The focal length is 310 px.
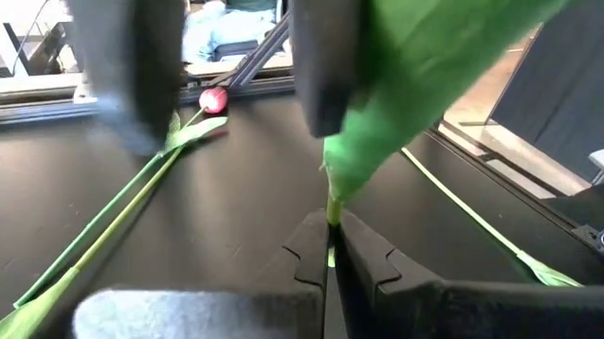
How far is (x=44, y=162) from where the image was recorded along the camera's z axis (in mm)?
327

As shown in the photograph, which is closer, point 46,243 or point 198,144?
point 46,243

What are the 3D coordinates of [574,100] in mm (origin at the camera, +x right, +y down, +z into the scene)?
(1655, -418, 1843)

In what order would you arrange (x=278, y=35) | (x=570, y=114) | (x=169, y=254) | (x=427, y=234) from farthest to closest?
(x=570, y=114) → (x=278, y=35) → (x=427, y=234) → (x=169, y=254)

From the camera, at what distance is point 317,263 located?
66mm

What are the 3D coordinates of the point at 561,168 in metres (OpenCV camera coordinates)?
(1.673, -0.009, 1.948)

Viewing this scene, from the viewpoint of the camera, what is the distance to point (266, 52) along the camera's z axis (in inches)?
18.43

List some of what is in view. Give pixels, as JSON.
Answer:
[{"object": "leaf", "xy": [414, 84]}]

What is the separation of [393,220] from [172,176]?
226 mm

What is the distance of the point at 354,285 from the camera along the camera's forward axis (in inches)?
2.92

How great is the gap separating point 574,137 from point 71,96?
244.4cm

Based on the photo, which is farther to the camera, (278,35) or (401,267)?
(278,35)

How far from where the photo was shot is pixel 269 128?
41.1 cm

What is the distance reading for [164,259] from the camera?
23.8 cm

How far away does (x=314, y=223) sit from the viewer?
0.294 feet

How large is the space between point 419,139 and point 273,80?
24.9 cm

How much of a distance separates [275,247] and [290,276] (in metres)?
0.199

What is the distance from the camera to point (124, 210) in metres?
0.274
